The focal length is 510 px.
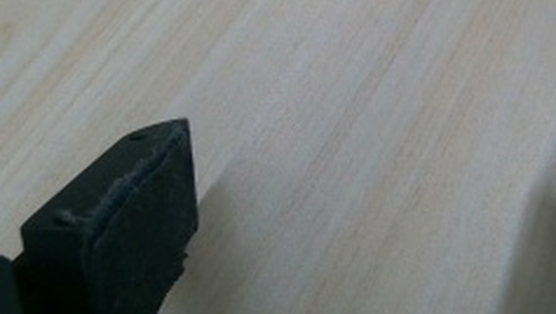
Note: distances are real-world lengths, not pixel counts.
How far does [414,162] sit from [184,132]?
4.9 centimetres

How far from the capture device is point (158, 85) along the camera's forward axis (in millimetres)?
123

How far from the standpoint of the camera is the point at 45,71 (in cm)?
12.8

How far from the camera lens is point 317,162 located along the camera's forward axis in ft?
0.360

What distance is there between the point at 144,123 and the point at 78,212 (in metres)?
0.057

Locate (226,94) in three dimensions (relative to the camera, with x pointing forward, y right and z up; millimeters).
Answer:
(119, -12, 14)

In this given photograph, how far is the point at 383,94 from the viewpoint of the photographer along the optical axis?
0.375 feet

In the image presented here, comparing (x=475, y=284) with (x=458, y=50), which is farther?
(x=458, y=50)

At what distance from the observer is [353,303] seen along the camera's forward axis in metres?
0.097

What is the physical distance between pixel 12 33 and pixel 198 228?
0.072 m

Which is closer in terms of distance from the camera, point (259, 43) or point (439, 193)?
point (439, 193)

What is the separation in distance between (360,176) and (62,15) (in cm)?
8.6

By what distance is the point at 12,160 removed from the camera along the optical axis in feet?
0.392

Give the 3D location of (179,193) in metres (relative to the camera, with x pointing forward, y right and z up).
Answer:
(0.085, -0.015, -0.006)

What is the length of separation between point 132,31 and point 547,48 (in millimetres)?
102

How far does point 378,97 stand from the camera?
114 millimetres

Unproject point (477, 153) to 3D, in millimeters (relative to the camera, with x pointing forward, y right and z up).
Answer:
(106, 43, 1)

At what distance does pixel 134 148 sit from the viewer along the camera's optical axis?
0.262 feet

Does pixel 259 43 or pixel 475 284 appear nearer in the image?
pixel 475 284

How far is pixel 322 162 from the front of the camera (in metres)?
0.110

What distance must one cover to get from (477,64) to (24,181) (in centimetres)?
10.3
